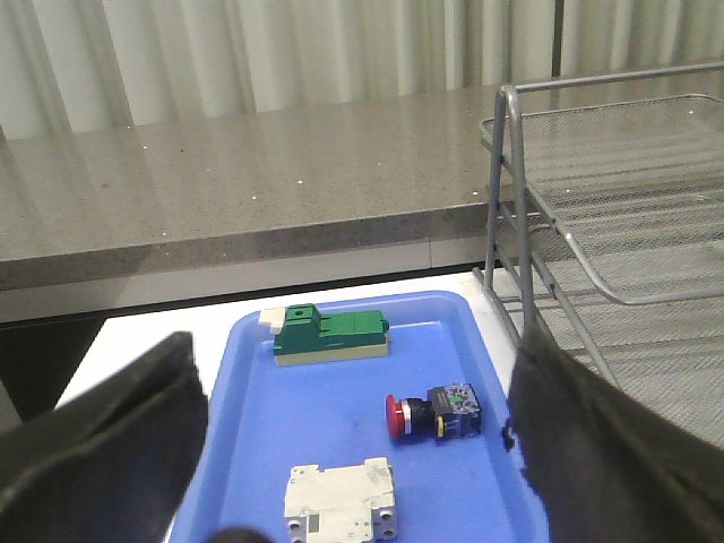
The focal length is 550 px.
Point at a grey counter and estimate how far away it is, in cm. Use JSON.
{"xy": [227, 182], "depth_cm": 84.0}
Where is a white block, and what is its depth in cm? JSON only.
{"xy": [341, 502], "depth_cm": 38.7}
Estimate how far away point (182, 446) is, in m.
0.10
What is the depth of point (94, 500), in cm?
7.3
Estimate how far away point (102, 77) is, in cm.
121.1
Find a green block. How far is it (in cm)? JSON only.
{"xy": [330, 333], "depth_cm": 57.1}
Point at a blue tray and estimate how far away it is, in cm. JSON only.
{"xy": [250, 375], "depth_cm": 57.3}
